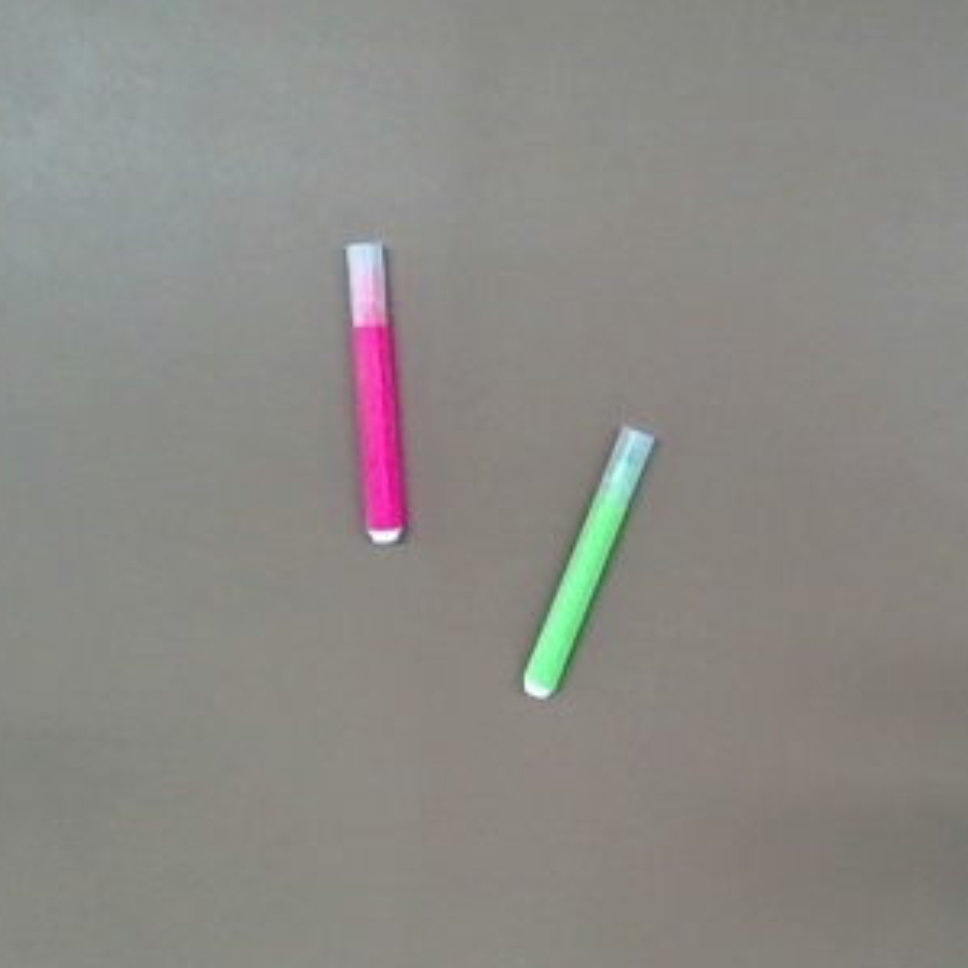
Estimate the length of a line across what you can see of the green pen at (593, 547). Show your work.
Real size ≈ 13.4 cm
Edges: (534, 698), (640, 430)
Apparent size = √((640 - 534)² + (698 - 430)²) = 288 px
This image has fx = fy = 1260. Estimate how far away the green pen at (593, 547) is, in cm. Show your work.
Depth = focal length · real size / apparent size = 1260 · 13.4 / 288 = 58.6 cm
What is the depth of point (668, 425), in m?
0.57
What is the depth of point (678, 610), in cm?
58.8
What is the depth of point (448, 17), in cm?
54.1
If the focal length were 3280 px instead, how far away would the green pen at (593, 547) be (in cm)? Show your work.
Depth = focal length · real size / apparent size = 3280 · 13.4 / 288 = 152.6 cm
